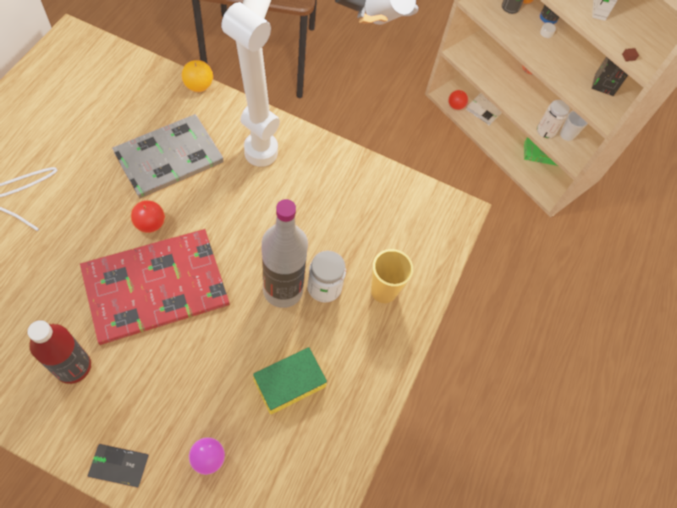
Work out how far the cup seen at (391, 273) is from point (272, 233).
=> About 29.6 centimetres
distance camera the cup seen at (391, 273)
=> About 121.1 centimetres
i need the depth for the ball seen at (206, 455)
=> About 101.3 centimetres
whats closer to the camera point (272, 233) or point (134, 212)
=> Point (272, 233)
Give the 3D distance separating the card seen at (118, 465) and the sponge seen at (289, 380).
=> About 30.8 centimetres
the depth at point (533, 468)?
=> About 202.9 centimetres
